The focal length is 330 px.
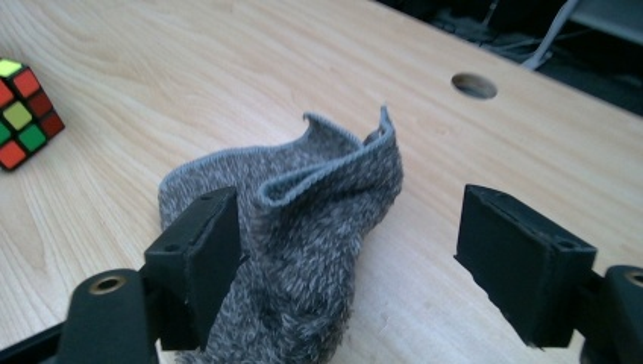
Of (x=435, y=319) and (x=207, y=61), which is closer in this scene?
(x=435, y=319)

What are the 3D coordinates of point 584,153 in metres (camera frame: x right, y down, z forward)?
(0.243, -0.026, 0.302)

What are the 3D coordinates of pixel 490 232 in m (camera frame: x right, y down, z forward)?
(0.043, 0.013, 0.084)

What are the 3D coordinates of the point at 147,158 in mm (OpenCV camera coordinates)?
(-135, -18, 257)

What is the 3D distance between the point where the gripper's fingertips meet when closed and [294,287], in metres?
0.059

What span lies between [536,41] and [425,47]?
1705mm

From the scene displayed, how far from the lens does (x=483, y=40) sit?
166.4cm

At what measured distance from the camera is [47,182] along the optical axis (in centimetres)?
23.5

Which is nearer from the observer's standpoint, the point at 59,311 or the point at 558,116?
the point at 59,311

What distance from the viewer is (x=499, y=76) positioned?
1.235 feet

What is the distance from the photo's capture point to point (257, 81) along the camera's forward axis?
33.3cm

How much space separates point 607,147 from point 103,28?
546 mm

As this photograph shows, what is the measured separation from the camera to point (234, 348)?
0.166 metres

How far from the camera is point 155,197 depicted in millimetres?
234

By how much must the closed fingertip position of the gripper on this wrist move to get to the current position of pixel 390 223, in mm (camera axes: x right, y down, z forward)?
(41, 23, 124)

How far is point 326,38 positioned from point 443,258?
11.72 inches

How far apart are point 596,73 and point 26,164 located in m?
2.007

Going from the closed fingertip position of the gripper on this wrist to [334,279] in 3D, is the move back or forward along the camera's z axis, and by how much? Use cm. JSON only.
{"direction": "forward", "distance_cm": 3.6}

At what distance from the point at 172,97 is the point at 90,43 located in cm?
14.2

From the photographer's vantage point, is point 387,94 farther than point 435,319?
Yes

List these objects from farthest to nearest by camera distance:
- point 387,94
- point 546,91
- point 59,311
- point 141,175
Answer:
point 546,91
point 387,94
point 141,175
point 59,311

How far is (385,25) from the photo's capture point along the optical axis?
43.5cm

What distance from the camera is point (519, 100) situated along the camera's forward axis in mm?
348

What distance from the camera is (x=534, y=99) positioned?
0.354m

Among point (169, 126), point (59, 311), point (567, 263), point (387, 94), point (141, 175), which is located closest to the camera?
point (567, 263)

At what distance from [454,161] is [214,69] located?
0.253 m

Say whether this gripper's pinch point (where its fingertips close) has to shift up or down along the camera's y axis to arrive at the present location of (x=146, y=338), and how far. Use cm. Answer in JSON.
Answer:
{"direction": "down", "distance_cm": 1.7}
